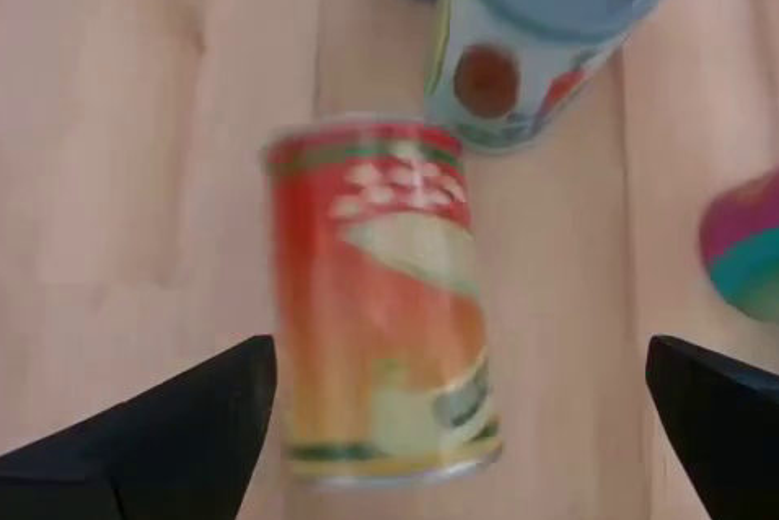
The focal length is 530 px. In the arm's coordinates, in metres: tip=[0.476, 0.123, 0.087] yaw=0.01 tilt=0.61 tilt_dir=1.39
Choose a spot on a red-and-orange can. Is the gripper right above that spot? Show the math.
Red-and-orange can: at (380, 300)
Going straight down, the gripper lands at: (446, 362)
Gap right in the picture ≈ -0.017 m
Gap up in the picture ≈ 0.015 m
Picture right, in the arm's axes = (cos(yaw), sin(yaw)) = (cos(0.01), sin(0.01)) = (1.000, 0.010)
Picture up, in the arm's axes = (-sin(yaw), cos(yaw)) = (-0.010, 1.000)
Move = gap right · picture right + gap up · picture up = -0.017 · (1.000, 0.010) + 0.015 · (-0.010, 1.000) = (-0.017, 0.015) m
New position = tip + move = (0.476, 0.123) + (-0.017, 0.015) = (0.459, 0.138) m
Distance to move = √((-0.017)² + 0.015²) = 0.023 m
Lined up (within 0.02 m)? 0.023 ≥ 0.02, so no
